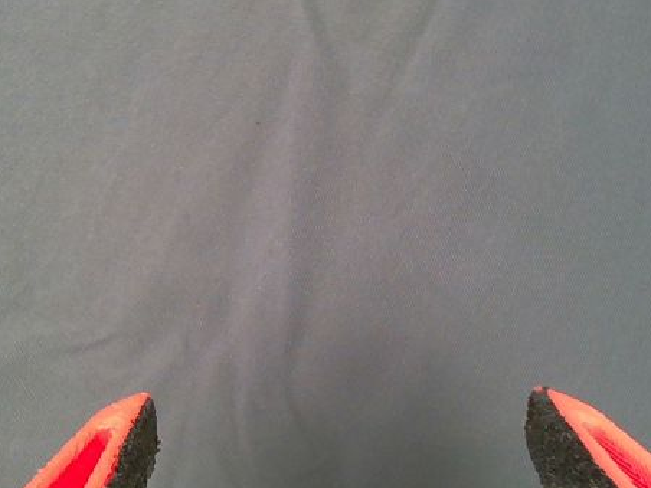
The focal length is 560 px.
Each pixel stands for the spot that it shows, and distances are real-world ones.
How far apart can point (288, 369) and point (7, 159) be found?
0.123m

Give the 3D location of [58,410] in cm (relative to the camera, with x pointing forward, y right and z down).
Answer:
(18.9, -9.6, 6.0)

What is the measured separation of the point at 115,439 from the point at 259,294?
0.410 ft

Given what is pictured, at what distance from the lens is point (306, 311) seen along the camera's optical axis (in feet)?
0.678

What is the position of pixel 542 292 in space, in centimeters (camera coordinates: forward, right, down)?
(22.5, 8.6, 2.0)

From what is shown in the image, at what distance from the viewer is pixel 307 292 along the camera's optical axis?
0.678 ft

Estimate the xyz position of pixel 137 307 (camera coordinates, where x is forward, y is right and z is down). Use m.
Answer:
(0.195, -0.067, 0.023)

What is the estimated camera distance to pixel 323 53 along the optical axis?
207 mm

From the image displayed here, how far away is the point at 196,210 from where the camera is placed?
199mm

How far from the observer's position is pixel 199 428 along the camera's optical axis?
19.9 centimetres

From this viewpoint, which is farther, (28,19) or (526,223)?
(526,223)

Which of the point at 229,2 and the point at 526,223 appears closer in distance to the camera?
the point at 229,2

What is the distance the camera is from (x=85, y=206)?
19.1 cm

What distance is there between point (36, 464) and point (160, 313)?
0.231 ft

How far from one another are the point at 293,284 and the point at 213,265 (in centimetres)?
3.0

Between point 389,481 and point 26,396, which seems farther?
point 389,481

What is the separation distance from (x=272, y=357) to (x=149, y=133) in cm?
9.2

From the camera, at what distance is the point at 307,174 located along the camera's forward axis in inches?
8.13

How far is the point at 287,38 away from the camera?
205 millimetres

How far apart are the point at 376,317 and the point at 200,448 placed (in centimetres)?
8.2

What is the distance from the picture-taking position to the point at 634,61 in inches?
9.11
